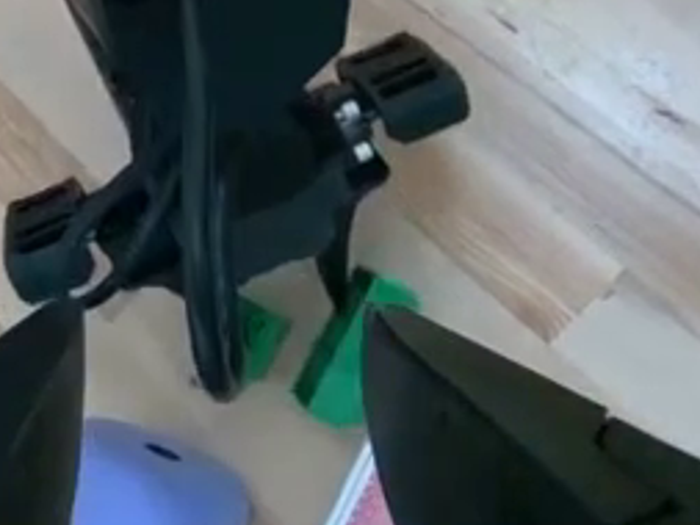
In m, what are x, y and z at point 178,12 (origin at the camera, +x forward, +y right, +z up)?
(0.220, -0.043, 0.063)

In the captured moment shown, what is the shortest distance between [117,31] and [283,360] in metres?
0.226

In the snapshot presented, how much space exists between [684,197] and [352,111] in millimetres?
144

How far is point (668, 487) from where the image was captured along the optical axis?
7.0 centimetres

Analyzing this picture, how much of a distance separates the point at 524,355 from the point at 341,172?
0.148 m

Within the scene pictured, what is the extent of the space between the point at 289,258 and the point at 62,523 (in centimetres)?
21.8

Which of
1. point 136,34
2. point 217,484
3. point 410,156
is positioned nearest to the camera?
point 136,34

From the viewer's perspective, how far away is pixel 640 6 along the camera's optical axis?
407 millimetres

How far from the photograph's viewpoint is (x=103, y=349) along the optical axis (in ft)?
1.416

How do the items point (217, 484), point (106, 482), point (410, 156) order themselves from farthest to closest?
1. point (410, 156)
2. point (217, 484)
3. point (106, 482)

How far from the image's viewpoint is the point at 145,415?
425mm

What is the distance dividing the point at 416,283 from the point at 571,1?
0.140 meters

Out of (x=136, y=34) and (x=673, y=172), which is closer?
(x=136, y=34)

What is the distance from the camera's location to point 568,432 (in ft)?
0.257

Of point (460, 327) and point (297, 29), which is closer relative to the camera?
point (297, 29)

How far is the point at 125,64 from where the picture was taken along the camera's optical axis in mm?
224

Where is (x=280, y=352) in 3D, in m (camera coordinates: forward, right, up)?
(0.417, -0.033, -0.040)

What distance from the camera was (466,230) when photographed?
409 millimetres

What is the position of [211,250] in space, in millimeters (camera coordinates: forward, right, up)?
(256, -40, 4)

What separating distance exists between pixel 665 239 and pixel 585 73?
76 millimetres

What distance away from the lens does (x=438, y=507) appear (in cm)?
9.0

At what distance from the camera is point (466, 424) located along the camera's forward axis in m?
0.084
